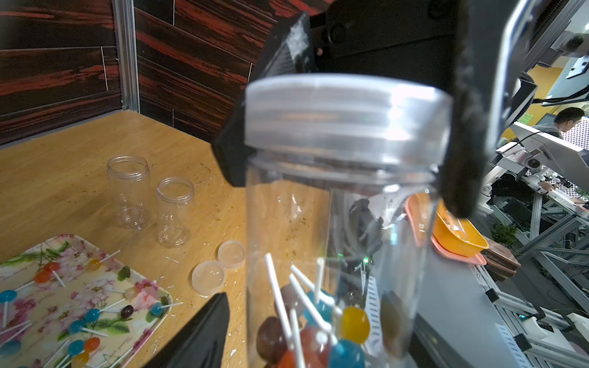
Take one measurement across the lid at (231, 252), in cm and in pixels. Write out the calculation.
Actual size: about 5.5 cm
Edges: (231, 239), (231, 268)
Size in the image = 268 - 239 = 29 px
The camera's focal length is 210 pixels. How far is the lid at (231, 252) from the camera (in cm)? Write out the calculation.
Distance = focal length * actual size / size in the image = 210 * 5.5 / 29 = 39.8 cm
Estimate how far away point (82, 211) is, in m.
0.369
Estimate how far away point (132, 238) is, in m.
0.366
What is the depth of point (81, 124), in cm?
52.0
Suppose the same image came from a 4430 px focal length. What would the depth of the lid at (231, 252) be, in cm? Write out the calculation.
Distance = focal length * actual size / size in the image = 4430 * 5.5 / 29 = 840.2 cm
